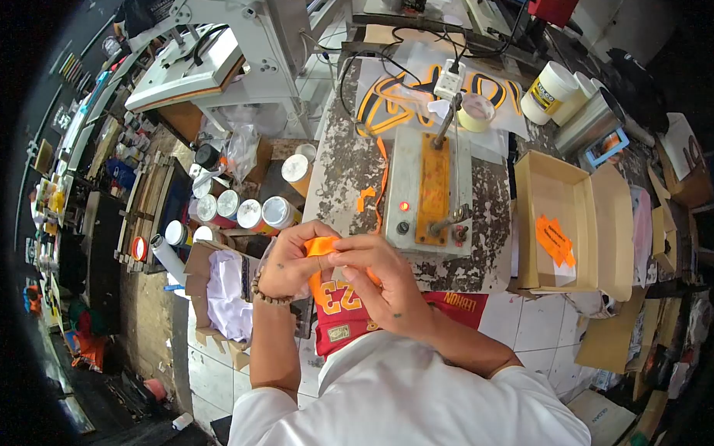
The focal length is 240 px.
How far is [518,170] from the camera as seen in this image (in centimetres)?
41.0

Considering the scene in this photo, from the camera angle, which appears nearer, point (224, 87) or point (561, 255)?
point (561, 255)

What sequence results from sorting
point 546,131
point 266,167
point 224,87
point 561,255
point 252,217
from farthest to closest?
point 266,167, point 252,217, point 224,87, point 546,131, point 561,255

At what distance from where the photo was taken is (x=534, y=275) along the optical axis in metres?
0.315

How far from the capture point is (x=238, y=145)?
791 mm

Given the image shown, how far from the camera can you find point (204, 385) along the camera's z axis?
0.998 m

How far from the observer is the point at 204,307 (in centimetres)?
64.0

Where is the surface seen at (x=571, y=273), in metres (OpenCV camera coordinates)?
(0.484, 0.117, 0.364)

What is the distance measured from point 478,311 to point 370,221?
41.2cm

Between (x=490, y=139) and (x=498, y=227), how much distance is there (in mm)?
205

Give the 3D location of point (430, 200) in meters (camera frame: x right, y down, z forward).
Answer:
(0.093, -0.028, 0.292)

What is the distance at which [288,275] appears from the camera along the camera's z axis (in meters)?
0.282

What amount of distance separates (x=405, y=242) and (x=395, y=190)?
6.8cm

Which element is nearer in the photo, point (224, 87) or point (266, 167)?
point (224, 87)

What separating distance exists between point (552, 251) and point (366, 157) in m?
0.446

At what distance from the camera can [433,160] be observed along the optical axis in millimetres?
305

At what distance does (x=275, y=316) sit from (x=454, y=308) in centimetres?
44.3

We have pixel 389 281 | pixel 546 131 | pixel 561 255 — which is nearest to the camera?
pixel 389 281

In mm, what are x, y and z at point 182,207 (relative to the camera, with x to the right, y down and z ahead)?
(-774, -65, 836)

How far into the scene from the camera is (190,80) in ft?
1.554

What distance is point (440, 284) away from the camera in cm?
38.8

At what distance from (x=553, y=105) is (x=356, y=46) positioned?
55.4 centimetres
